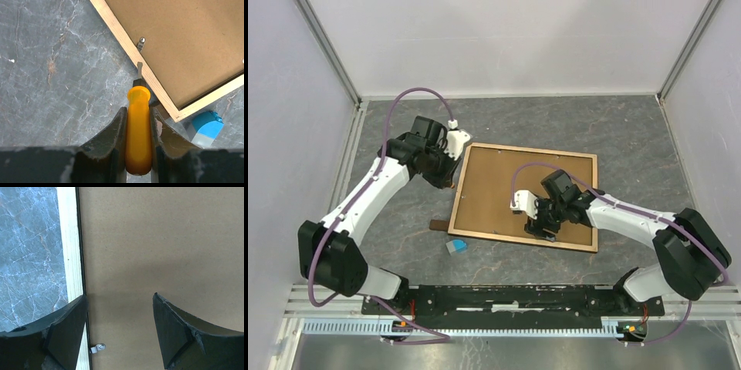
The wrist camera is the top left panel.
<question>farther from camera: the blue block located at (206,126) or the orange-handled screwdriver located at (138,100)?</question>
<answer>blue block</answer>
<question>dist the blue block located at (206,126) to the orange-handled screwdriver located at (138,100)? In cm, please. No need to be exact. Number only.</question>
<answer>18</answer>
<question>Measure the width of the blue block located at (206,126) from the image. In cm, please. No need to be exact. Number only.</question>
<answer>4</answer>
